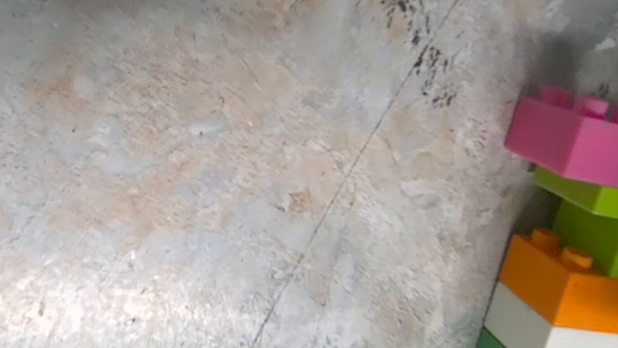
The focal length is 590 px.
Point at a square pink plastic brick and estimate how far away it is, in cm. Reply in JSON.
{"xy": [587, 140], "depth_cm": 19.5}
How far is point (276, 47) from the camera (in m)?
0.17
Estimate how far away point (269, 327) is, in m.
0.19
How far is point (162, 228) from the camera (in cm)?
16.9
